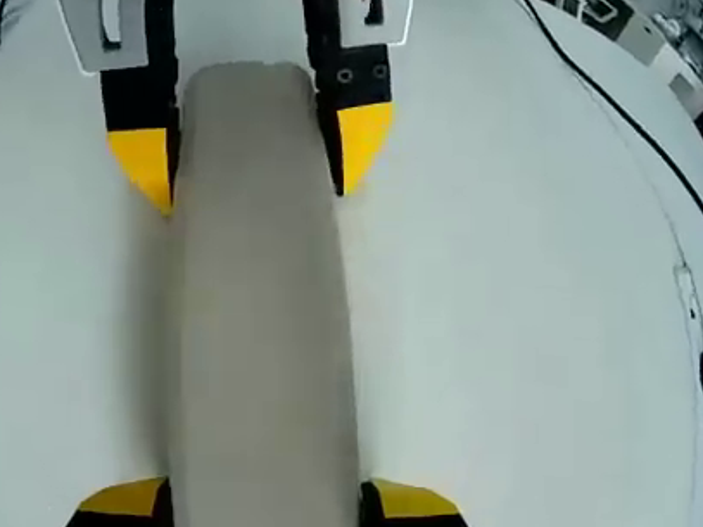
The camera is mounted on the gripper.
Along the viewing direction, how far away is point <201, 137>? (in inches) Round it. 5 in.
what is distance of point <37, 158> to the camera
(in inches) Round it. 5 in.
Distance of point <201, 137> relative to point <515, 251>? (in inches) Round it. 6 in.
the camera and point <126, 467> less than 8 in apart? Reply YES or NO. YES.
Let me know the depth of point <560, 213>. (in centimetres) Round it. 19 cm.
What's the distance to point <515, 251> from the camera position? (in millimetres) 172 mm.
